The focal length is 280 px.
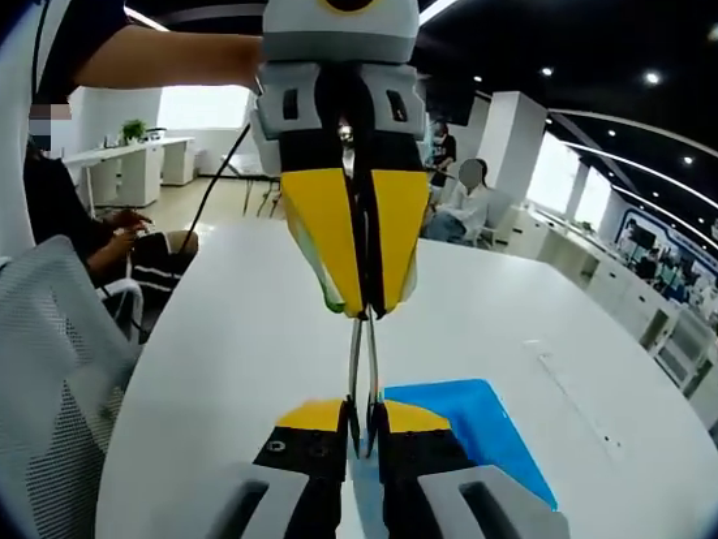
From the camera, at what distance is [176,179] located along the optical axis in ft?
10.49

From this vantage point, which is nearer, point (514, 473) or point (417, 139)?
point (417, 139)

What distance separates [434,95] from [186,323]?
193.7 centimetres

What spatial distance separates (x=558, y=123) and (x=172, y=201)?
628.2cm

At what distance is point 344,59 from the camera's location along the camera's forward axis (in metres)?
0.11

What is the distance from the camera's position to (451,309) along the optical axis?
465mm

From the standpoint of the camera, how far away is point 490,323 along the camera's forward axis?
1.467 feet

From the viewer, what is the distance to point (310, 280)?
1.473 ft

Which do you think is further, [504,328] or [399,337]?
[504,328]

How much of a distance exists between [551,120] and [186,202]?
19.563ft

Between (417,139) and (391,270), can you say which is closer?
(391,270)

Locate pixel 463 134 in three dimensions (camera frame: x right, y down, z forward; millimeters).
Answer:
(1755, -2313, 4065)

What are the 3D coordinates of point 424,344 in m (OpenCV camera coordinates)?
(0.090, 0.103, 0.364)

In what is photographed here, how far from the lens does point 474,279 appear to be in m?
0.61

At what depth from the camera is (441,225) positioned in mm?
2179

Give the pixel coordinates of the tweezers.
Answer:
(355,357)

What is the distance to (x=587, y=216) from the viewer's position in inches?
170.10

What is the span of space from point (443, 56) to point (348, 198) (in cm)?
453.2
